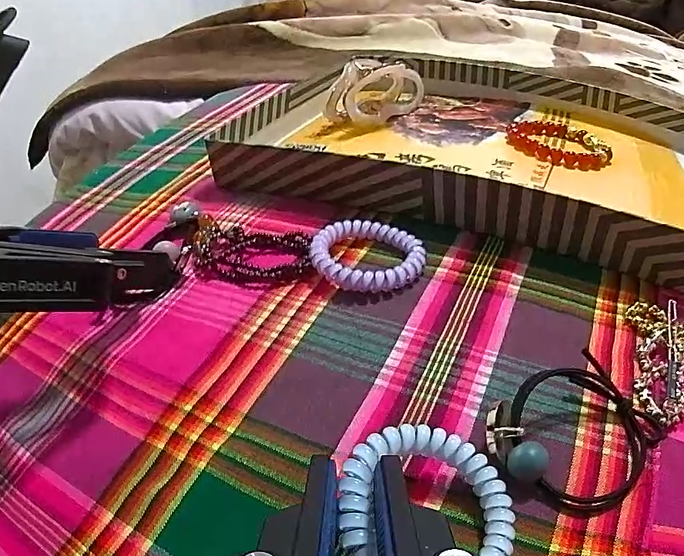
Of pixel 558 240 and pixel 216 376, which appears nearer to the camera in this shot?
pixel 216 376

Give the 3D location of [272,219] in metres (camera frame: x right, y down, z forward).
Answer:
(-0.039, -0.034, 0.268)

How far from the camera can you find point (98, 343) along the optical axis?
0.663 feet

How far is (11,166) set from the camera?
1.14 m

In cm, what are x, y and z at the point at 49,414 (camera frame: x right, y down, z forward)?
(-12.7, 5.4, 17.0)

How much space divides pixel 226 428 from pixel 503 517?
0.327 ft

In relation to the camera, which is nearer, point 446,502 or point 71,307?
point 446,502

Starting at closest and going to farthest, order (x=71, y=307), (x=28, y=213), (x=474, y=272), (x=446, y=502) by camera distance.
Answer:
(x=446, y=502) < (x=71, y=307) < (x=474, y=272) < (x=28, y=213)

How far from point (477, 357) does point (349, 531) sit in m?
0.09

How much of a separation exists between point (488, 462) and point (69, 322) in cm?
20.8

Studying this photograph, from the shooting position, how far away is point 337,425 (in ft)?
0.52

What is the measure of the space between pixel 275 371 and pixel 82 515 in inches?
3.65

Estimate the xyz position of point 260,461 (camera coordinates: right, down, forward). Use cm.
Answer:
(-2.8, 6.1, 14.8)

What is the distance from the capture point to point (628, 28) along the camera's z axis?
4.376 feet

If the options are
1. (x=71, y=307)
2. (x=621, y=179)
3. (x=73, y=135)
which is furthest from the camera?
(x=73, y=135)

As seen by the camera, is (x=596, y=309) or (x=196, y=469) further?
(x=596, y=309)

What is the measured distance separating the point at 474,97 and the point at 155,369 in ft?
1.20

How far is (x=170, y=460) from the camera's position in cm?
15.1

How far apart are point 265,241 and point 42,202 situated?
4.585 feet

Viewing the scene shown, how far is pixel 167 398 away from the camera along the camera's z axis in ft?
0.57

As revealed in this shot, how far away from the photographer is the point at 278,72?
0.64 meters

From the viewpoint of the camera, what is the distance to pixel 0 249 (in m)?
0.14

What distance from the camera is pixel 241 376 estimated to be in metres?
0.18
